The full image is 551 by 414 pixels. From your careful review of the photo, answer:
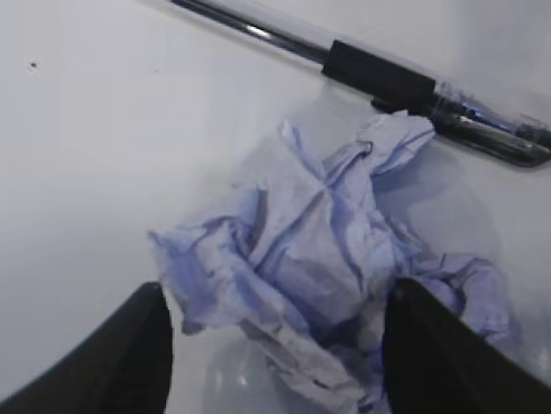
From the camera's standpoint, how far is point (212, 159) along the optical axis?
0.162 m

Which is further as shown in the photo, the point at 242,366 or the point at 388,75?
the point at 242,366

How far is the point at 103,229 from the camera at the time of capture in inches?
6.59

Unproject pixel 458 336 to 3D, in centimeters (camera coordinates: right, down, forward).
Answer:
(3.0, 2.1, 9.2)

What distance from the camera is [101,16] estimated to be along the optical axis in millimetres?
159

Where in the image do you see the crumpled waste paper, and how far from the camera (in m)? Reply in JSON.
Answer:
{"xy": [327, 270], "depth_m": 0.116}

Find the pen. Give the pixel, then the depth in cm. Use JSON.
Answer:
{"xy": [299, 45], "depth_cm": 15.4}

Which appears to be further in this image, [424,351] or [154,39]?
[154,39]

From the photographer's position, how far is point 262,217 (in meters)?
0.119

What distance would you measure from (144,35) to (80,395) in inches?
4.40

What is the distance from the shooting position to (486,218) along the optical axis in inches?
6.20

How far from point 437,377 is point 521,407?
0.016m

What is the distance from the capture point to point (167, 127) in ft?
0.530

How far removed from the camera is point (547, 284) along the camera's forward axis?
0.159 m

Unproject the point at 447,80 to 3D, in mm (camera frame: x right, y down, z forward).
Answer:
(48, -36, 154)

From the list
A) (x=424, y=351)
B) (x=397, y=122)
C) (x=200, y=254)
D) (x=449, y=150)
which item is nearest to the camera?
(x=424, y=351)

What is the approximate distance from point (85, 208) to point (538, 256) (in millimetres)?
133

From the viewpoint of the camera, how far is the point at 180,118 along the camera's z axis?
16.1 centimetres

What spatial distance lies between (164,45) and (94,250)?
0.213ft
